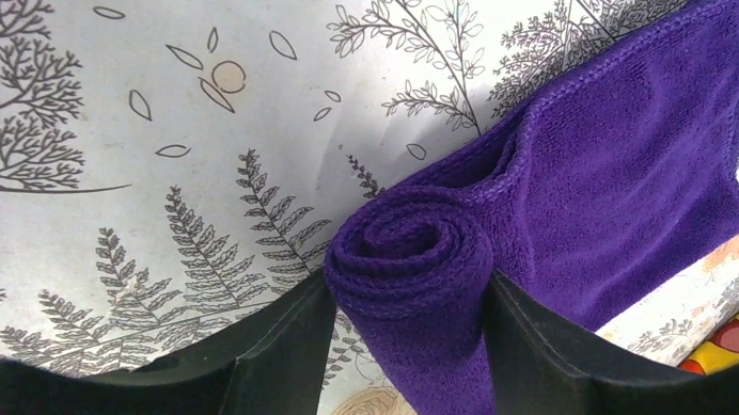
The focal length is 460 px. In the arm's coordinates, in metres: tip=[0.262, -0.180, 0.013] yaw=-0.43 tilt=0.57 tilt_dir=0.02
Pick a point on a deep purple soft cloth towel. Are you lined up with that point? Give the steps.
Deep purple soft cloth towel: pixel (586, 198)
Going straight down, the gripper lands at: (406, 277)
Gap right in the picture ≈ 0.083 m
Gap up in the picture ≈ 0.002 m
Picture right, in the arm's axes = (cos(yaw), sin(yaw)) = (cos(-0.43), sin(-0.43)) = (0.909, -0.417)
Picture up, in the arm's axes = (-sin(yaw), cos(yaw)) = (0.417, 0.909)
Move = gap right × picture right + gap up × picture up = 0.083 × (0.909, -0.417) + 0.002 × (0.417, 0.909) = (0.076, -0.033) m
Target = tip + move = (0.262, -0.180) + (0.076, -0.033) = (0.338, -0.213) m
Distance to move = √(0.076² + (-0.033)²) = 0.083 m
Lined up (within 0.02 m)? 0.083 ≥ 0.02, so no
